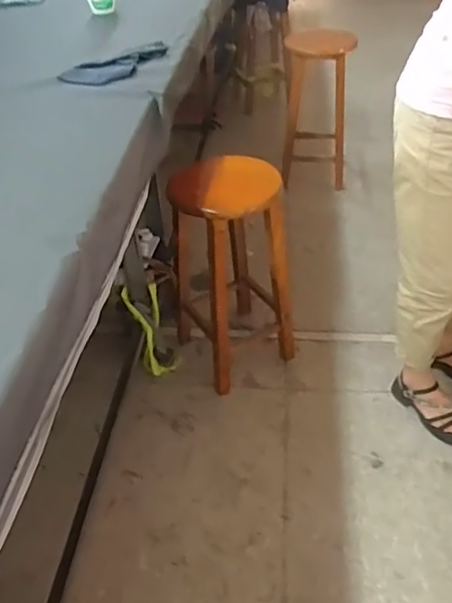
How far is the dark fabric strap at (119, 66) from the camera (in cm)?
148.3
